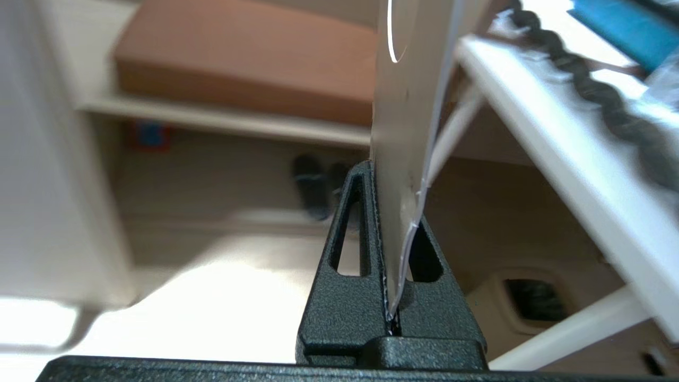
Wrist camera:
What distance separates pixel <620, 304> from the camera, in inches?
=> 15.9
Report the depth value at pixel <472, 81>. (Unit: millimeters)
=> 725
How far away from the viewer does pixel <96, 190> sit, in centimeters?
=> 55.8
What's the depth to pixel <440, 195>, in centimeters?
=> 141.4
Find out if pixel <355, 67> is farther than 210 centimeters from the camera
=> No
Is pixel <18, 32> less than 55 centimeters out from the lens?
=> Yes
